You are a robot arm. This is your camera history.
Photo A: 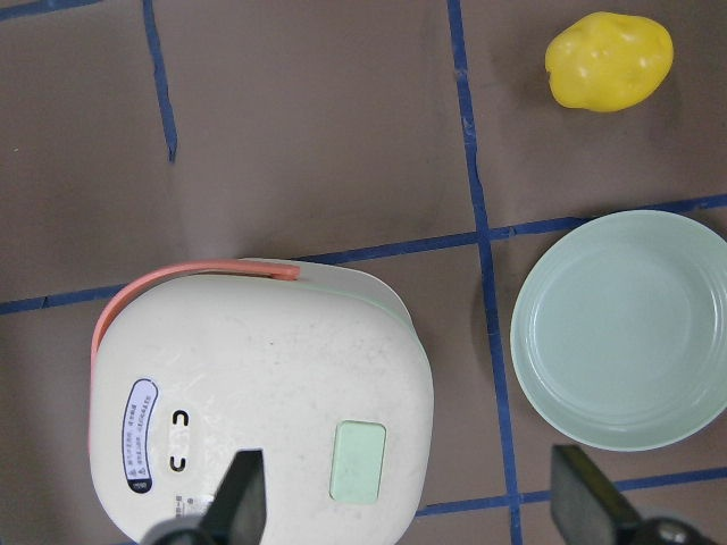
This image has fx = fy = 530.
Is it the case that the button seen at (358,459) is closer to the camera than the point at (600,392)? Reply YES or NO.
YES
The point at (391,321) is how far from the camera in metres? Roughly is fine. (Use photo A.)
Looks like 0.29 m.
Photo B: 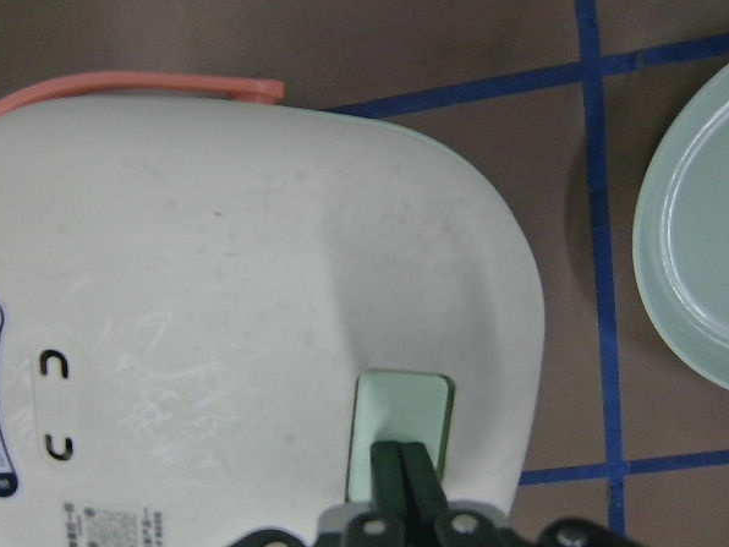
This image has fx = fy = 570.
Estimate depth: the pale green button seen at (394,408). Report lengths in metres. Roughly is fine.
0.15 m from the camera.
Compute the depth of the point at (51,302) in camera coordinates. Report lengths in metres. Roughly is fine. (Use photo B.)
Somewhere near 0.15 m.
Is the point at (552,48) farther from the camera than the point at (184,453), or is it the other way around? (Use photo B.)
I'd go with the point at (552,48).
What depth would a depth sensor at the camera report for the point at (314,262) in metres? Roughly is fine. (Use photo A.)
0.45 m or so.
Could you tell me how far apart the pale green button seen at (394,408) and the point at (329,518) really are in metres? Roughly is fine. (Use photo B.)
Approximately 0.03 m.
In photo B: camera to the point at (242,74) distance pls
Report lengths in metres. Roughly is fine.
Approximately 0.30 m.
